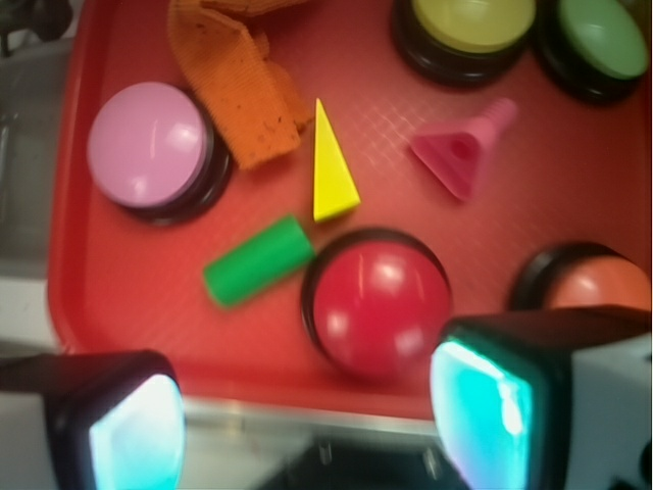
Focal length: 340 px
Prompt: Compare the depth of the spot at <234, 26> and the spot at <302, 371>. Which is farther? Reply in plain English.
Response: The spot at <302, 371> lies farther out.

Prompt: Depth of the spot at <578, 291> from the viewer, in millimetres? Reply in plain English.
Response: Roughly 166 mm.

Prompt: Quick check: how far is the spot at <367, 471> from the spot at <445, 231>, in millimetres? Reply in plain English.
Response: Approximately 143 mm.

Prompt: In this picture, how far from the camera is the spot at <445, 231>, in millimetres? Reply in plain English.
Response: 200 mm or so.

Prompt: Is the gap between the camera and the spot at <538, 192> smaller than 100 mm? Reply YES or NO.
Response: NO

